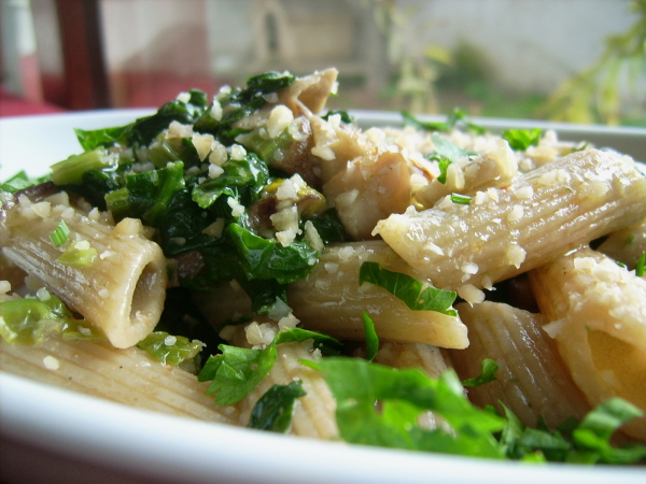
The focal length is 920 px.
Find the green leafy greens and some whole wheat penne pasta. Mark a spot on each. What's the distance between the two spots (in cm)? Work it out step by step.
Green leafy greens: at (408, 289), depth ≈ 14.8 cm
Whole wheat penne pasta: at (349, 299), depth ≈ 15.1 cm
Gap in the image plane ≈ 1.0 cm
Depth gap = 15.1 - 14.8 = 0.3 cm
Straight-line distance = sqrt(gap in the image plane^2 + depth gap^2) = sqrt(1.0^2 + 0.3^2) = 1.0 cm
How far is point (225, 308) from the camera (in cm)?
16.1
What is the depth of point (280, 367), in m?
0.141
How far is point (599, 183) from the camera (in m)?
0.157
